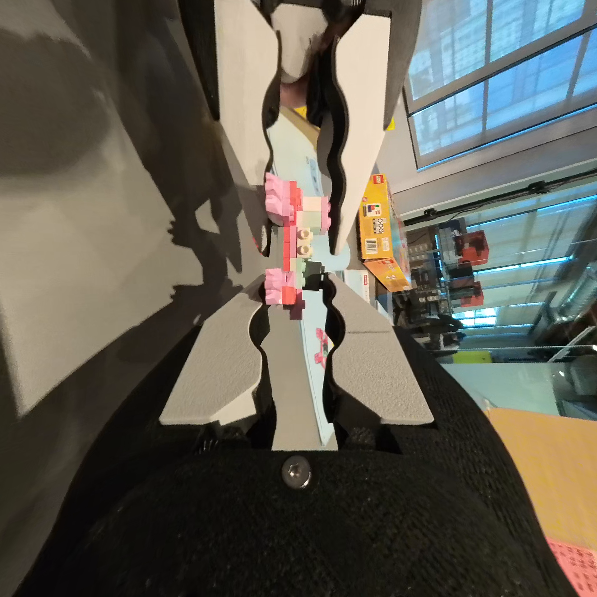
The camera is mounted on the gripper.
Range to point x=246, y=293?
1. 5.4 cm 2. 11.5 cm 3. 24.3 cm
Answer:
2
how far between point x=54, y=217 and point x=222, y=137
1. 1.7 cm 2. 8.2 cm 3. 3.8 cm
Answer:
2
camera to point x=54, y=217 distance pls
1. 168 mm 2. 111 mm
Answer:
2
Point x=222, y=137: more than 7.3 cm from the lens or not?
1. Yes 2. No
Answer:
1
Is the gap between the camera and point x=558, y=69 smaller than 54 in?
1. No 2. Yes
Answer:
1
